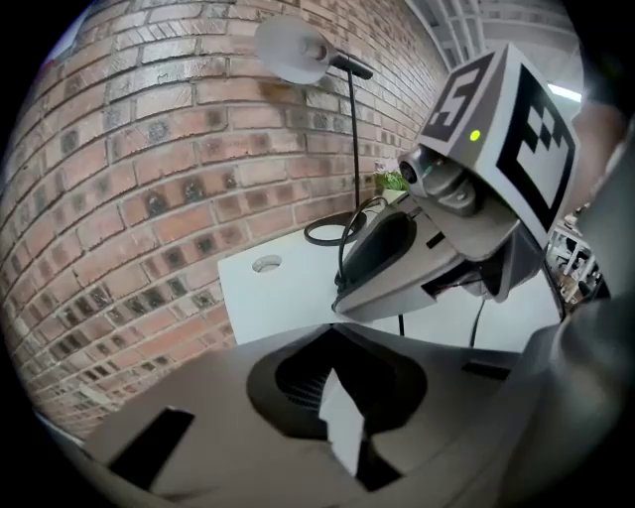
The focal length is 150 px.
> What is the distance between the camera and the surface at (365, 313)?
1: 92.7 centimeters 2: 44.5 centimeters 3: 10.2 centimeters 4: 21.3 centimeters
3: 10.2 centimeters
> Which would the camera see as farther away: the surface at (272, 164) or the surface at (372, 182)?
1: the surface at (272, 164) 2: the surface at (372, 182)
2: the surface at (372, 182)
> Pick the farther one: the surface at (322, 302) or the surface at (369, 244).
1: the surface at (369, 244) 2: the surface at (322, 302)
2: the surface at (322, 302)
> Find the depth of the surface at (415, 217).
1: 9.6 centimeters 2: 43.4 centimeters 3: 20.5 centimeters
1: 9.6 centimeters
